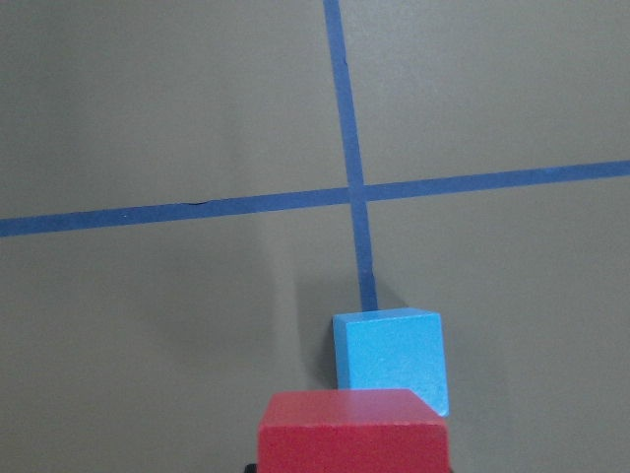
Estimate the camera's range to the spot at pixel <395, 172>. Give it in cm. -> The spot at pixel <395, 172> sits about 28.3 cm away.
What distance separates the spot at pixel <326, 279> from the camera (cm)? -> The camera is 27.4 cm from the spot at pixel <326, 279>.
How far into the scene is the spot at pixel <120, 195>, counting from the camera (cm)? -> Approximately 26.7 cm.
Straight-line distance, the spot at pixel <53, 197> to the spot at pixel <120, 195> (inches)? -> About 1.5 in.
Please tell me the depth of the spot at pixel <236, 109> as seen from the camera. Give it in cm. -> Roughly 27.7 cm from the viewpoint.
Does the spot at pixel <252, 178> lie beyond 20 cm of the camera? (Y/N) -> Y.
